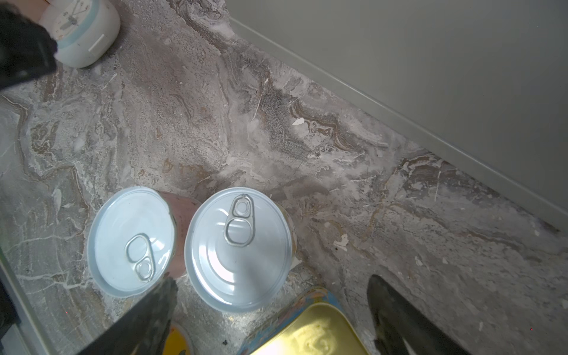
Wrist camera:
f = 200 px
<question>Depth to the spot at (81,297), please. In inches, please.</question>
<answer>8.3 in</answer>
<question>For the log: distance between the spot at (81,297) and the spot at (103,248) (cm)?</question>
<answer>11.8 cm</answer>
